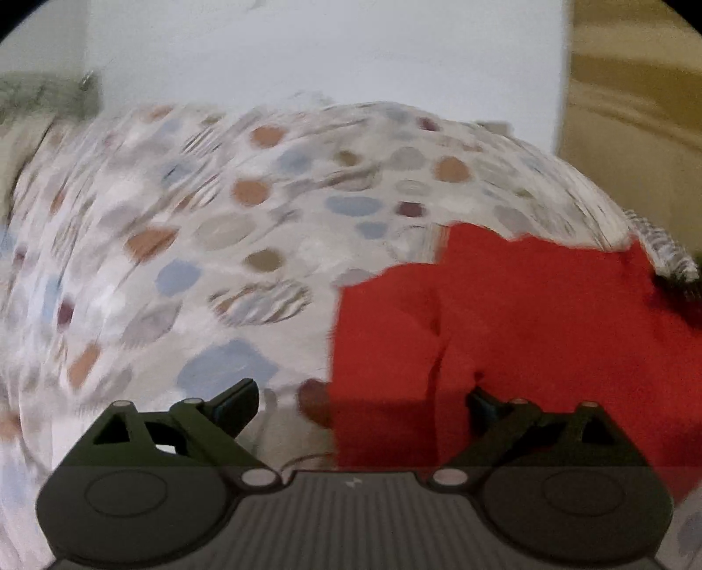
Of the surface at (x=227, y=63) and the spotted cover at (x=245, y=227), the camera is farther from the surface at (x=227, y=63).
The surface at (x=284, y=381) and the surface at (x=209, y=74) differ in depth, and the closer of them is the surface at (x=284, y=381).
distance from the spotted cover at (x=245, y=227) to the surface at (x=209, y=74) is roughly 127 centimetres
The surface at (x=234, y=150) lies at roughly 45 centimetres from the camera.
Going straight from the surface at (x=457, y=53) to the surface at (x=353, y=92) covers 49 centimetres.
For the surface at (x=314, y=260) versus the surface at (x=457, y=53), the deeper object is the surface at (x=457, y=53).
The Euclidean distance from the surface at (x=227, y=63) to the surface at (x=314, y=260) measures 133 centimetres.
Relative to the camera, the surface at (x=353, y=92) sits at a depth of 115 centimetres.
